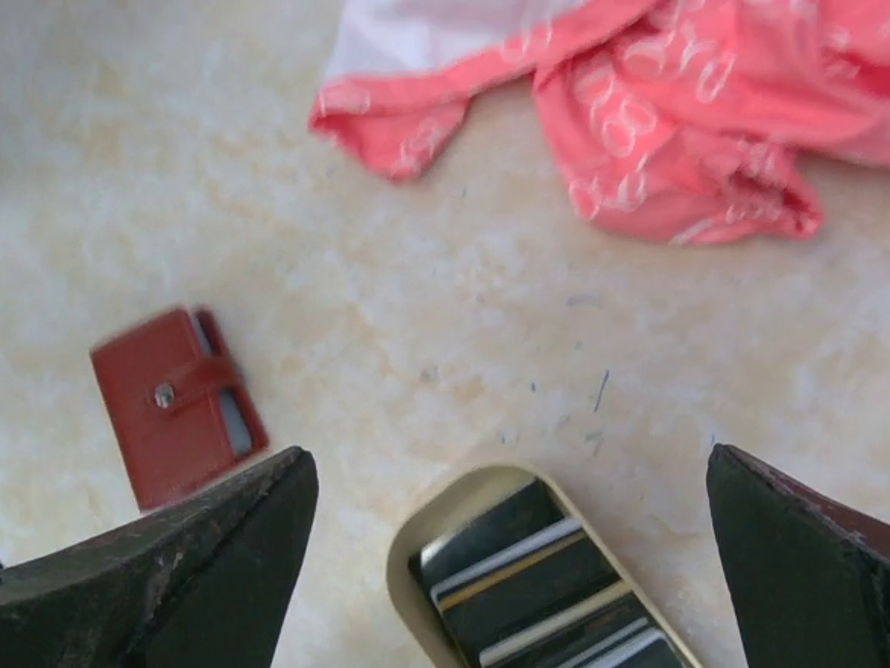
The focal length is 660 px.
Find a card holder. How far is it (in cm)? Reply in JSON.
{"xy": [176, 401], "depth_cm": 37.2}
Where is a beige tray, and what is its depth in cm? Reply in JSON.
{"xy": [486, 485], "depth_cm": 34.7}
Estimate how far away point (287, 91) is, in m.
0.445
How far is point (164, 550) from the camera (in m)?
0.087
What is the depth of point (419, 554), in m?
0.339
